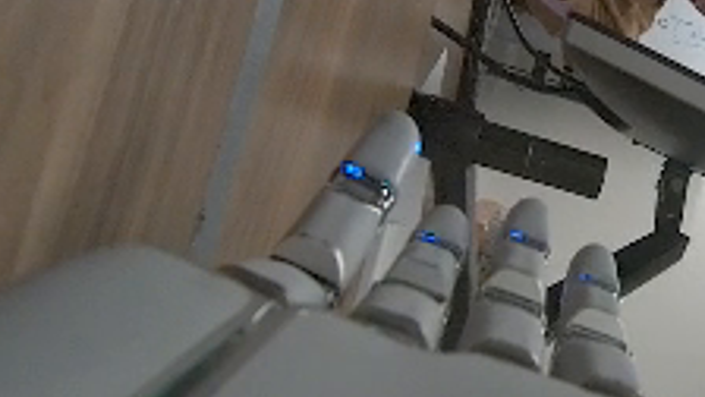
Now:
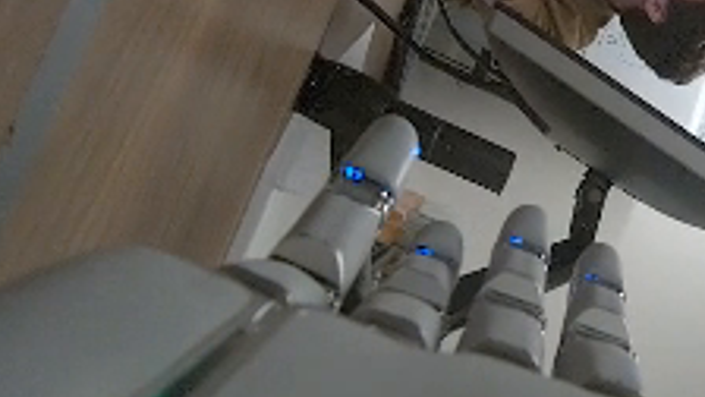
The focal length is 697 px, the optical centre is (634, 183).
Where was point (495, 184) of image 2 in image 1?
[592, 191]
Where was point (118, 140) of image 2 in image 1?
[273, 207]
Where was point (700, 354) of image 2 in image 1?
out of view
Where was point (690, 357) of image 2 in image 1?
out of view
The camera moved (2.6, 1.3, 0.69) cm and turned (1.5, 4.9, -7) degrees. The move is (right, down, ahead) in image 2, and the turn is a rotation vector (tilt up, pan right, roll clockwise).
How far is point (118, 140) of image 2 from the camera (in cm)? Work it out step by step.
Match in image 1: (273, 207)
Lens distortion: small
Without the rotation = (273, 207) rotated by (-1.5, -4.9, 7) degrees = (192, 177)
Disparity in x = 192 − 118 = 74 px
Pixels from centre = 192 − 634 = -442 px
Depth = (focal length × move right − pixels from centre × move ahead) / disparity = (697 × 2.6 − (-442) × 0.69) / 74 = (1812.2 − (-304.98)) / 74 = 2117.18 / 74 = 28.6 cm
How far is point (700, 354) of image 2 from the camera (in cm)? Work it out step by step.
Match in image 1: out of view, so can't triangulate
Depth by eye ≈ 232.7 cm
